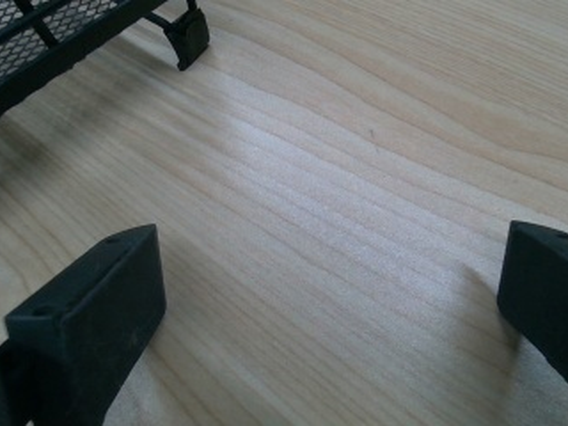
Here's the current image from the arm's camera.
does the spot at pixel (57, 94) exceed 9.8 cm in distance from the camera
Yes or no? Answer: Yes
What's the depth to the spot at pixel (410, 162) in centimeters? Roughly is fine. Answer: 13 cm
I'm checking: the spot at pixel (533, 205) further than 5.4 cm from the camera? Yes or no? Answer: Yes
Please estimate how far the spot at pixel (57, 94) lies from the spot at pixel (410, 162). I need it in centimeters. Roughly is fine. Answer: 14 cm
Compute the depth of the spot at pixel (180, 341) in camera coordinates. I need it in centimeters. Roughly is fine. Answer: 11 cm
